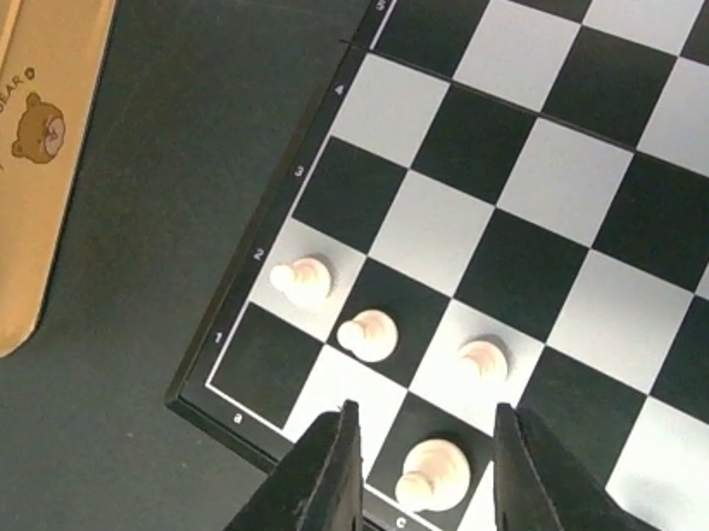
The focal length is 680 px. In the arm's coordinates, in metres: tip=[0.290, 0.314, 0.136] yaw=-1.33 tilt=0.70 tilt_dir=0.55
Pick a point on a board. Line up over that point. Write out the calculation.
Board: pixel (633, 135)
Going straight down, the gripper lands at: (517, 399)
Offset right in the image ~ 0.038 m
Offset up in the image ~ 0.077 m
Image right, in the arm's axes = (cos(yaw), sin(yaw)) = (cos(-1.33), sin(-1.33)) = (0.238, -0.971)
Image up, in the arm's axes = (-sin(yaw), cos(yaw)) = (0.971, 0.238)
Move = offset right * image right + offset up * image up = 0.038 * (0.238, -0.971) + 0.077 * (0.971, 0.238) = (0.084, -0.019) m
Target = tip + move = (0.290, 0.314) + (0.084, -0.019) = (0.374, 0.295) m
Distance to move = sqrt(0.084**2 + (-0.019)**2) = 0.086 m
Lined up before the move (within 0.02 m)? 0.086 >= 0.02, so no
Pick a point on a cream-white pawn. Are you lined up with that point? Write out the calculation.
Cream-white pawn: pixel (435, 483)
Going straight down, the gripper lands at: (517, 399)
Offset right in the image ~ -0.022 m
Offset up in the image ~ -0.023 m
Image right, in the arm's axes = (cos(yaw), sin(yaw)) = (cos(-1.33), sin(-1.33)) = (0.238, -0.971)
Image up, in the arm's axes = (-sin(yaw), cos(yaw)) = (0.971, 0.238)
Move = offset right * image right + offset up * image up = -0.022 * (0.238, -0.971) + (-0.023) * (0.971, 0.238) = (-0.028, 0.016) m
Target = tip + move = (0.290, 0.314) + (-0.028, 0.016) = (0.262, 0.330) m
Distance to move = sqrt((-0.028)**2 + 0.016**2) = 0.032 m
Lined up (within 0.02 m)? 0.032 >= 0.02, so no
